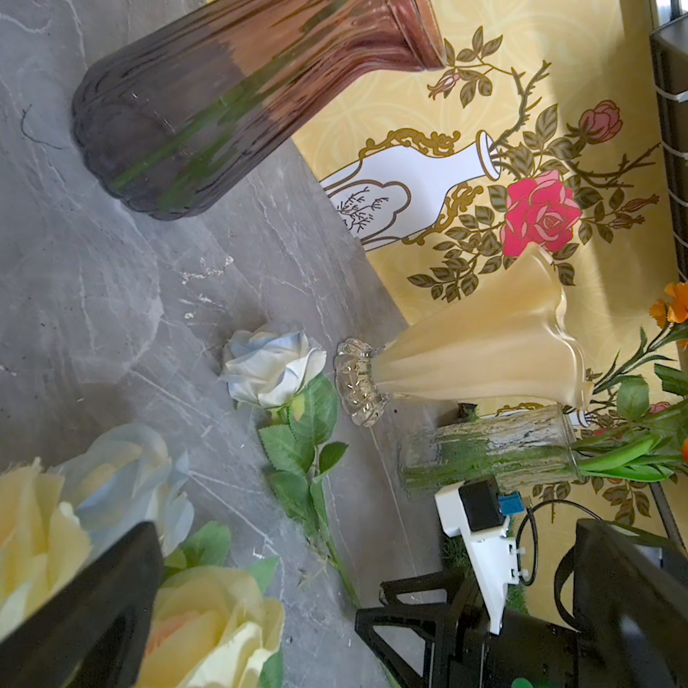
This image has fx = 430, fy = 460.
planar end effector move to the smoky purple-brown vase at 226,95:
Left by 3.0 inches, up by 3.0 inches
fingertip plane to the cream ruffled vase at 474,350:
10.3 inches
axial distance tip to the smoky purple-brown vase at 226,95:
7.8 inches
the cream ruffled vase at 474,350 left/right of gripper:
Right
